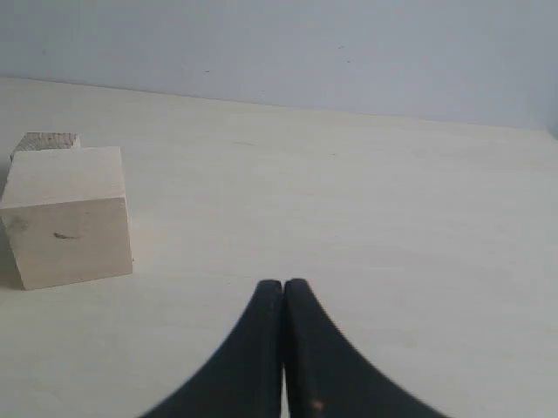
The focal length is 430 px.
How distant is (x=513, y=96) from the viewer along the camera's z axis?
25.90 inches

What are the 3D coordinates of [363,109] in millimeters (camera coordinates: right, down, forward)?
(135, -131, 679)

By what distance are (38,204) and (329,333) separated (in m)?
0.28

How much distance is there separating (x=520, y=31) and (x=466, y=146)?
17.1 centimetres

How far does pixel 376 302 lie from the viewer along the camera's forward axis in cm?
36.0

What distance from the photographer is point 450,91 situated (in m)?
0.66

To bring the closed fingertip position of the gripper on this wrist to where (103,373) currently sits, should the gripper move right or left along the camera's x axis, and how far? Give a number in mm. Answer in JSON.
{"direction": "left", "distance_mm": 116}

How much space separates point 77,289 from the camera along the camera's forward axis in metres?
0.34

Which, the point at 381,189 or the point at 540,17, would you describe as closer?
the point at 381,189

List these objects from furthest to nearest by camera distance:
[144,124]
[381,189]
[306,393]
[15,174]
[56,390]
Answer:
[144,124] > [381,189] > [15,174] > [56,390] > [306,393]

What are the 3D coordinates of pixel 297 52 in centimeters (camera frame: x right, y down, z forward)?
(3.0, -20.4, 63.0)

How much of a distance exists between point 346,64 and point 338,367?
2.002 ft

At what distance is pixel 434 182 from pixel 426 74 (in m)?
0.20

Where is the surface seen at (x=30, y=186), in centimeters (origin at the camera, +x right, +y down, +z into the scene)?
(-18.0, -0.4, 31.6)

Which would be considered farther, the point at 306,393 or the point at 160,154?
the point at 160,154

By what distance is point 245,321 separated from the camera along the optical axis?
92mm

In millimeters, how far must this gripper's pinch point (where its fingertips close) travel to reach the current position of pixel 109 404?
208

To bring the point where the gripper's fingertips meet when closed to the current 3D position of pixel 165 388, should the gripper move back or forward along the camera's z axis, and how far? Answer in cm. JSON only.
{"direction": "forward", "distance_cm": 16.1}

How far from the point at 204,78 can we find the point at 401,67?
296mm

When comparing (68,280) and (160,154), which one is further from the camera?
(160,154)

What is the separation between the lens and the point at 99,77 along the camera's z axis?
67.0 centimetres

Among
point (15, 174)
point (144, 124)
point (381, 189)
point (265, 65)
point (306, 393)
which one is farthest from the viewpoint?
point (265, 65)

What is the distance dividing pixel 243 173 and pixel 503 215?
0.979 ft

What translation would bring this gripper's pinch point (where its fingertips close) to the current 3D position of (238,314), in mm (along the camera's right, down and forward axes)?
(-32, 62, 216)

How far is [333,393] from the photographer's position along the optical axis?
67 millimetres

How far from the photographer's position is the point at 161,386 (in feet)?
0.93

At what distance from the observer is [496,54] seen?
0.62 metres
